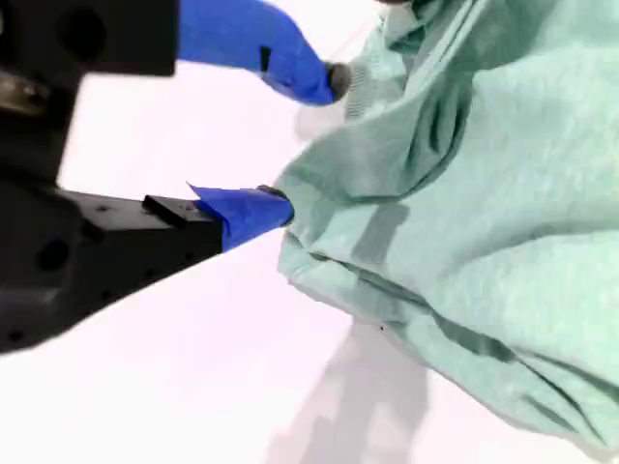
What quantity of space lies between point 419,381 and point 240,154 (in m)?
0.165

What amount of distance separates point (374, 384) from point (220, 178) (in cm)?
15.8

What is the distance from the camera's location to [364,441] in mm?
140

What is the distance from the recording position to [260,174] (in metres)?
0.221

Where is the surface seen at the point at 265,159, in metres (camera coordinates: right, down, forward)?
(-0.035, -0.038, 0.222)

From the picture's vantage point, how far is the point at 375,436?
0.138m

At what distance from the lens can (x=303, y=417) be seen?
15.9 centimetres

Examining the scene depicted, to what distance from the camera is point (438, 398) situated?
128mm

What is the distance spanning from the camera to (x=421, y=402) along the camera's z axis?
0.431 ft

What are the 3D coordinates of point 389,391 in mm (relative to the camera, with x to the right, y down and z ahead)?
(19, 61, 139)

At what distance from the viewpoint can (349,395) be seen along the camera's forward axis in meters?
0.149

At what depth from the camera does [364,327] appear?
0.500 ft

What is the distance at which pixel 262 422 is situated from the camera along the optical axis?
6.77 inches

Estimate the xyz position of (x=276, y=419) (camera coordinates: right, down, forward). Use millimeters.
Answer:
(-22, 86, 168)
